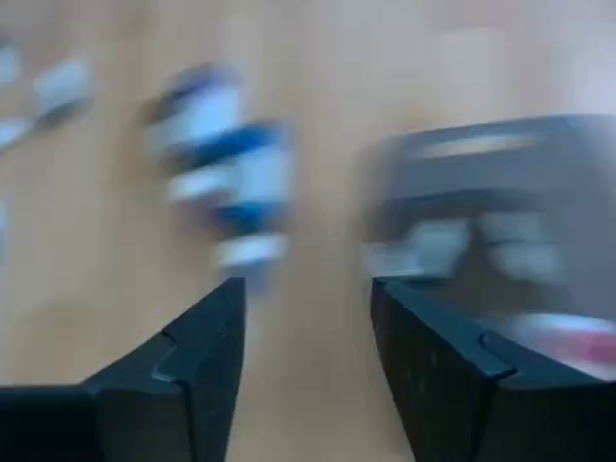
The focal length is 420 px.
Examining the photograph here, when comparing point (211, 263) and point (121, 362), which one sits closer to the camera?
point (121, 362)

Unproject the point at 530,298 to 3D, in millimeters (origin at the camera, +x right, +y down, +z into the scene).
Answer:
(149, 45, 292)

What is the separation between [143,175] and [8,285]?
122 millimetres

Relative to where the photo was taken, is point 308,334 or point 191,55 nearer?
point 308,334

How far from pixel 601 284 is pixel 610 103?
15.0cm

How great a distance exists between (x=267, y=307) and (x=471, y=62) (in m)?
0.258

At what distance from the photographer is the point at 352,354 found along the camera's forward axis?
27.7cm

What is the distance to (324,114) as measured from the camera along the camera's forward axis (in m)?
0.330

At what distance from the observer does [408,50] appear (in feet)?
1.153

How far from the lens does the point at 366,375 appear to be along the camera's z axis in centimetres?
27.4

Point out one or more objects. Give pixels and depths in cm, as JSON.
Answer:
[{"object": "tub", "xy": [511, 218], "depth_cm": 30.8}]

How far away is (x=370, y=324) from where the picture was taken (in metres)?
0.284

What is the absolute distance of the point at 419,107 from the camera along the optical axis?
336 mm

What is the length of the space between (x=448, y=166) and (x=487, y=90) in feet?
0.352

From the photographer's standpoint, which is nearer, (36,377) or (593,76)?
(36,377)

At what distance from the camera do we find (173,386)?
0.055 meters

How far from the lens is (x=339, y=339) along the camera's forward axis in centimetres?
28.0

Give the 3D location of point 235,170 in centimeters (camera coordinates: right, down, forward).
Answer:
(-5.0, -4.1, 28.2)
